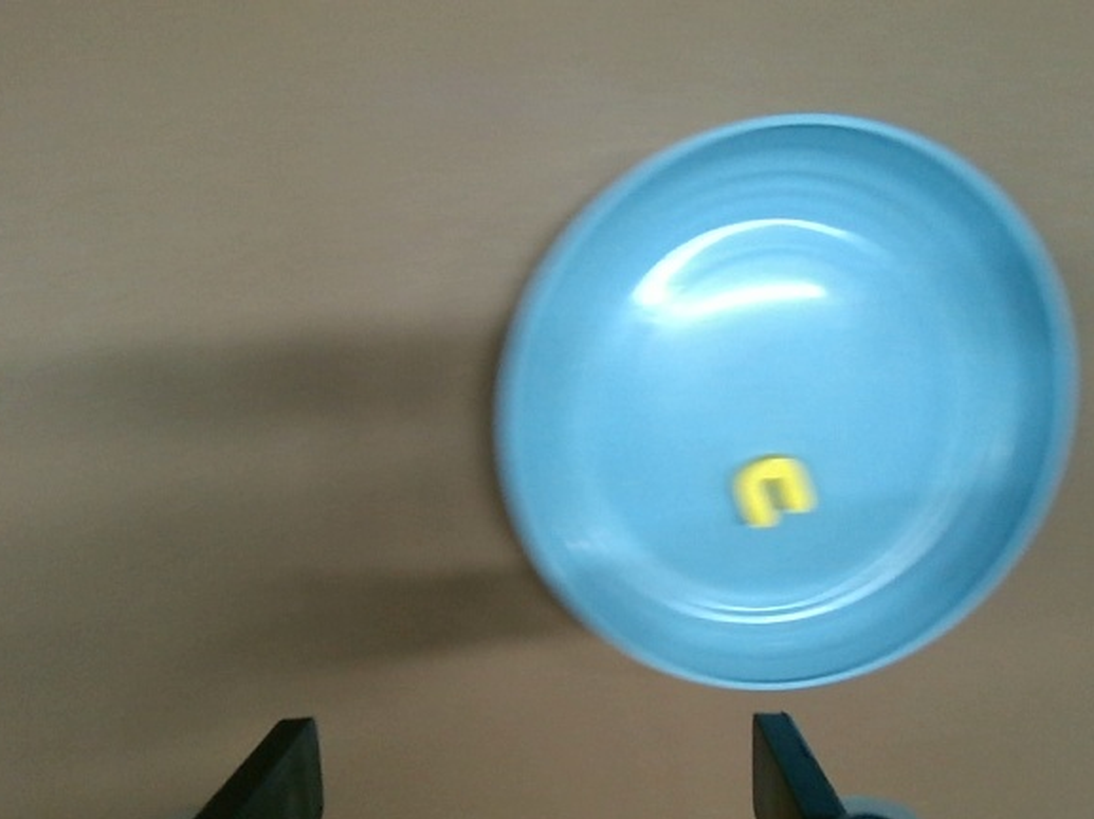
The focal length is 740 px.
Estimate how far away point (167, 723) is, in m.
0.278
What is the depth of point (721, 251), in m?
0.253
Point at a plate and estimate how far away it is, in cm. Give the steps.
Position in the image: (867, 380)
Edge pixels: (495, 402), (1075, 402)
Apparent size = 1075 - 495 = 580 px
Actual size ~ 20.1 cm
Depth = focal length * actual size / apparent size = 740 * 20.1 / 580 = 25.6 cm
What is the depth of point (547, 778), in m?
0.297
